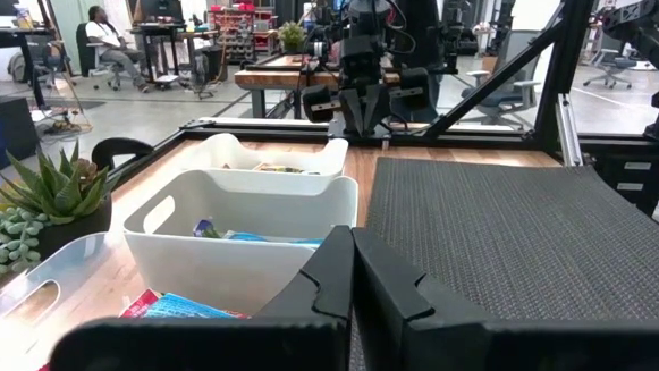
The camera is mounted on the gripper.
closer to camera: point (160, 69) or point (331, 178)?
point (331, 178)
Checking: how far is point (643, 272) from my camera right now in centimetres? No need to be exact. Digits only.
38
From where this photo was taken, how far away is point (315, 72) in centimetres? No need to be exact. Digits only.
171
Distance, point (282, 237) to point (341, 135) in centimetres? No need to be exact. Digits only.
36
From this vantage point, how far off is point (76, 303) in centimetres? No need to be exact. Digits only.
33
